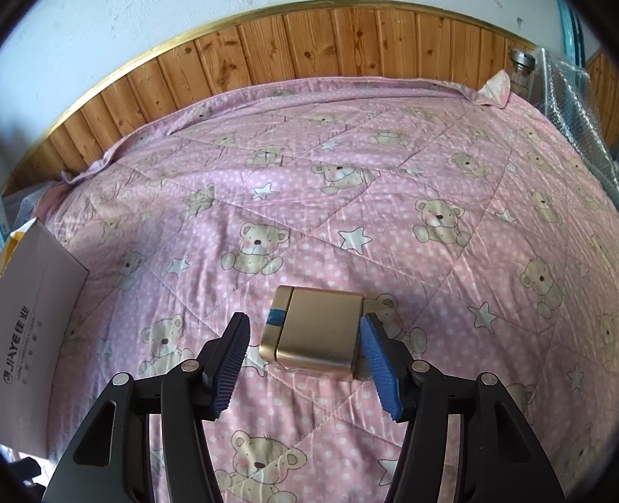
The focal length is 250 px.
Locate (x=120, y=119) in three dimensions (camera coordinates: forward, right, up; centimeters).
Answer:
(41.1, -46.6, 33.1)

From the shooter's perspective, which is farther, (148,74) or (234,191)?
(148,74)

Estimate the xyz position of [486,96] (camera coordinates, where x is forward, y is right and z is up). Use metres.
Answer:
(0.404, 0.445, 0.385)

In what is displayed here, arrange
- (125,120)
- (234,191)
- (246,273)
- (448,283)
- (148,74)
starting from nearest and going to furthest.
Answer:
1. (448,283)
2. (246,273)
3. (234,191)
4. (148,74)
5. (125,120)

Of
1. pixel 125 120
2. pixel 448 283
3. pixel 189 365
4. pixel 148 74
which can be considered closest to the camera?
pixel 189 365

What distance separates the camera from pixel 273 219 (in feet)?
0.808

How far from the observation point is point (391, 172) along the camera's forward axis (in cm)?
26.7

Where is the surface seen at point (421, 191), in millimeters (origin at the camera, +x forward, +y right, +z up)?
(242, 122, 65)

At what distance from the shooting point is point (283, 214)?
24.9cm

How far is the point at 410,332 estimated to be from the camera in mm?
159

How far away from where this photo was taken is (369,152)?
0.298 m

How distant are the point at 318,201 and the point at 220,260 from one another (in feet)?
0.376

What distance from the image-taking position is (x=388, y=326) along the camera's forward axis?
0.539 ft

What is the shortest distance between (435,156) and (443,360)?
0.256 m

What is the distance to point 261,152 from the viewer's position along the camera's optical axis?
1.113ft

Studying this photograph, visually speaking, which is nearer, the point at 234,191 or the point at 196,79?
the point at 234,191

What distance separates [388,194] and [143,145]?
562 millimetres

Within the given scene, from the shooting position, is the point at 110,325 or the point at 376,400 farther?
the point at 110,325

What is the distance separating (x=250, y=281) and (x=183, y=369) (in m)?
0.138

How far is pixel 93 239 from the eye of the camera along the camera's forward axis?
0.295 meters

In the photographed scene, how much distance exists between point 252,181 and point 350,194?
120 mm

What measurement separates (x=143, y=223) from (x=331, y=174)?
26.0cm

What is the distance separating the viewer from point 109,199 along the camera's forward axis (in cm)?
35.0
